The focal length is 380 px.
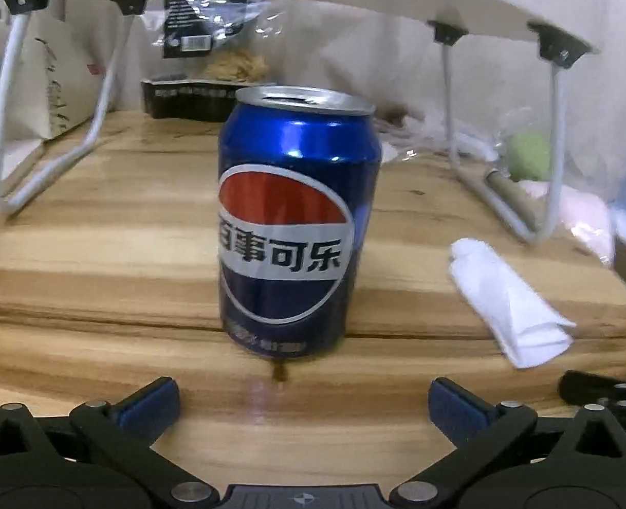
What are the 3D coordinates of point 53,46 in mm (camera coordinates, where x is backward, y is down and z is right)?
(-392, -306, -360)

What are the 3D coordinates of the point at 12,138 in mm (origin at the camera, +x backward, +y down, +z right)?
(-376, -164, -392)

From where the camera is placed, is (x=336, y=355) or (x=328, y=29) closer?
(x=336, y=355)

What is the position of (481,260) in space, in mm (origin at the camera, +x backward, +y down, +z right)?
(-245, 2, 114)

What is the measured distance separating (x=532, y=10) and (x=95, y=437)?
29.9 centimetres

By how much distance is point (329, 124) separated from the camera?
125 millimetres

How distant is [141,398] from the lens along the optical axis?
107 millimetres

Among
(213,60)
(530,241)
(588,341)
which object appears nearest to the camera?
(588,341)

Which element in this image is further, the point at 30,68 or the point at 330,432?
the point at 30,68

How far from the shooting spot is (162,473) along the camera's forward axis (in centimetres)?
6.1

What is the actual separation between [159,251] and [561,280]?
0.314 m

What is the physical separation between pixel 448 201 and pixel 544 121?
17.52 inches

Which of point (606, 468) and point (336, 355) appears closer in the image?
point (606, 468)

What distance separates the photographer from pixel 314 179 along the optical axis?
0.128 meters

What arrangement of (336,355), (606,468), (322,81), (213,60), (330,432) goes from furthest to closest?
(322,81)
(213,60)
(336,355)
(330,432)
(606,468)

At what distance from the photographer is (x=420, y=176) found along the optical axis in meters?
0.441

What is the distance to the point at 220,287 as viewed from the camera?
0.169 m

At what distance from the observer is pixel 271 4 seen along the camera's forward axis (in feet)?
1.664

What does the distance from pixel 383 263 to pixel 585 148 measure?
0.675 meters

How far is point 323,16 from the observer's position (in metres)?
0.545

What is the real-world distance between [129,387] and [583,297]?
1.068ft

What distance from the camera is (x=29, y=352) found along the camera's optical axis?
0.479ft
